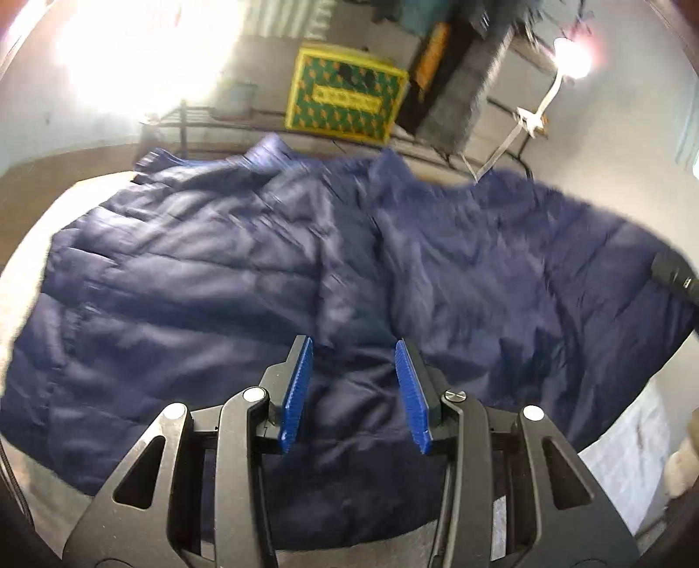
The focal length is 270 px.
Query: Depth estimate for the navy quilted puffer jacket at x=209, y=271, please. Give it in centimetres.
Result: 16.6
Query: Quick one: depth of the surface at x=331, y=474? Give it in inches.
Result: 4.2
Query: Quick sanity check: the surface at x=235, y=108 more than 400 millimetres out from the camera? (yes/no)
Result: yes
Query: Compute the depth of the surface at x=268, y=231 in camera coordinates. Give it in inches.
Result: 8.4
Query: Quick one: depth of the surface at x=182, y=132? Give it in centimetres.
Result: 85.1
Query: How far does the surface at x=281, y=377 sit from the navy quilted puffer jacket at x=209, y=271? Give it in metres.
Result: 0.111
